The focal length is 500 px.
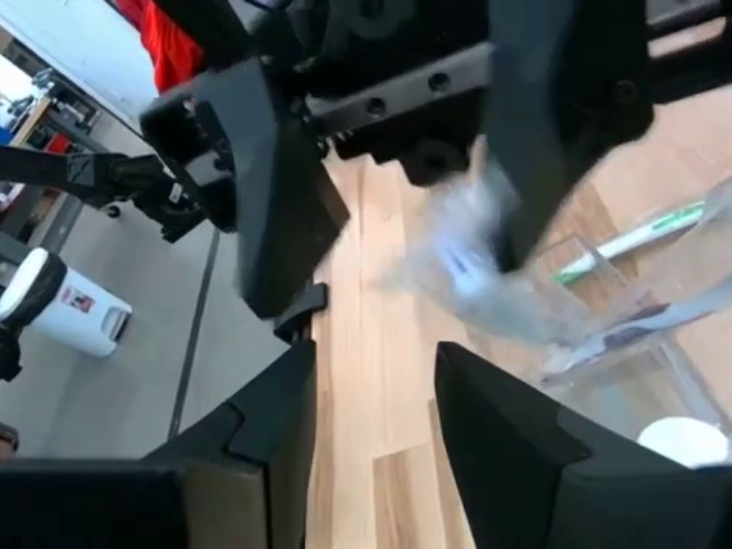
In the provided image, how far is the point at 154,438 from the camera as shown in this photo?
202.8cm

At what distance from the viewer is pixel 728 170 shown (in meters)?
0.27

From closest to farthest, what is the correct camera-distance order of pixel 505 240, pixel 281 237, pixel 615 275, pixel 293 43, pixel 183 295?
pixel 505 240, pixel 281 237, pixel 293 43, pixel 615 275, pixel 183 295

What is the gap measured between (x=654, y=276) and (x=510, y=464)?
23.0 centimetres

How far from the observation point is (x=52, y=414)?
2840mm

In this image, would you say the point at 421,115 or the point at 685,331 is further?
the point at 685,331

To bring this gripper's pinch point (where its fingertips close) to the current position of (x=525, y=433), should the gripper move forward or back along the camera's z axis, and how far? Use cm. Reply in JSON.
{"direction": "back", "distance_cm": 4.2}

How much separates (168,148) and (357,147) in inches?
2.68

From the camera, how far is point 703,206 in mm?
266

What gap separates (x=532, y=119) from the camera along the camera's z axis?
0.309ft

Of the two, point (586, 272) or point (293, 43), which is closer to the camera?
point (293, 43)

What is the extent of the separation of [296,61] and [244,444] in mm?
130

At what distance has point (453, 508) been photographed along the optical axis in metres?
0.26

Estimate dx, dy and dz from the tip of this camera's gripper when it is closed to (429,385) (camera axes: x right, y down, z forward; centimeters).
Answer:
(3.6, 5.0, 20.2)

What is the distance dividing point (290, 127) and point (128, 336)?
2.94 meters

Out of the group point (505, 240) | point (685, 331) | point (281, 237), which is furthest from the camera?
point (685, 331)

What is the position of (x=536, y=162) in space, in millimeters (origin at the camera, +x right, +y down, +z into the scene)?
(31, -21, 94)

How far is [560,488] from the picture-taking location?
0.195 feet

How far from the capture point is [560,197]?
10.5cm

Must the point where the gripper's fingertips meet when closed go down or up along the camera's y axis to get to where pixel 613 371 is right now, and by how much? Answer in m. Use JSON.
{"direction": "down", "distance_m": 0.028}

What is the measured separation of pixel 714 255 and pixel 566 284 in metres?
0.07

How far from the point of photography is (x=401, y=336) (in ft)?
1.14

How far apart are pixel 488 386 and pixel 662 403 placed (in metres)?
0.19

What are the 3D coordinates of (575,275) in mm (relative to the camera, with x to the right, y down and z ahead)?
(119, 0, 291)

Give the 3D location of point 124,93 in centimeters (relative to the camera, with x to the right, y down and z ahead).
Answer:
(-207.4, -155.0, 409.4)

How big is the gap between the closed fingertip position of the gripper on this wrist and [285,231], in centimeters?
3.8

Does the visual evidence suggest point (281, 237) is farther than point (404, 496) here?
No
